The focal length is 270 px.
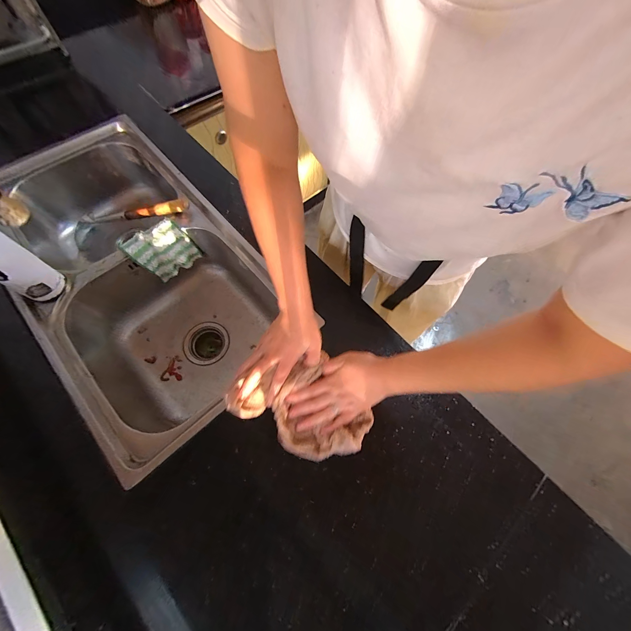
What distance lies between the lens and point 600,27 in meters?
0.117

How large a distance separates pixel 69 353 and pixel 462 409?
690 mm

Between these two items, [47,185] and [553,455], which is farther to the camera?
[553,455]

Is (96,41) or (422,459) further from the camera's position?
(96,41)

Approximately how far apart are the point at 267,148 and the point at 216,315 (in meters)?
0.470

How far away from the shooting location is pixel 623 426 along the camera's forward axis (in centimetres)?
119.8

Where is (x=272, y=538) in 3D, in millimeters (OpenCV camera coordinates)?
(-60, 308, 379)

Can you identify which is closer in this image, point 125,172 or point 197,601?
point 197,601

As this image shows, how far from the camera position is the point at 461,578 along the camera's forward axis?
1.235 feet

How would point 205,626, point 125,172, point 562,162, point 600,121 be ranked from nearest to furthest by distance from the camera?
point 600,121
point 562,162
point 205,626
point 125,172

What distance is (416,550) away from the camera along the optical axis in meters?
0.384

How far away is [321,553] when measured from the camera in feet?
1.233

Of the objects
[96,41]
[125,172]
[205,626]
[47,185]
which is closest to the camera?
[205,626]

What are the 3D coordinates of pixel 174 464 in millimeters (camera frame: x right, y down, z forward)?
(-213, 224, 412)

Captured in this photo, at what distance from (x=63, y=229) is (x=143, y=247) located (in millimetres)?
331

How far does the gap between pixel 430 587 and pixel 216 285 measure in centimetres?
69.7

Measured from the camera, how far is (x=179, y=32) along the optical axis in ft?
3.069

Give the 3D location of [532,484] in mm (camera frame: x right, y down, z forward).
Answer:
(336, 261, 425)

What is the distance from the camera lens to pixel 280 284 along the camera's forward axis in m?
0.428

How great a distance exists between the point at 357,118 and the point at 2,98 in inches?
41.19

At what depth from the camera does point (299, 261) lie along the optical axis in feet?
1.370

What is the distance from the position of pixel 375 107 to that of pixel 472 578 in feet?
1.868

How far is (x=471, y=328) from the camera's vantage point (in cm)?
141.5
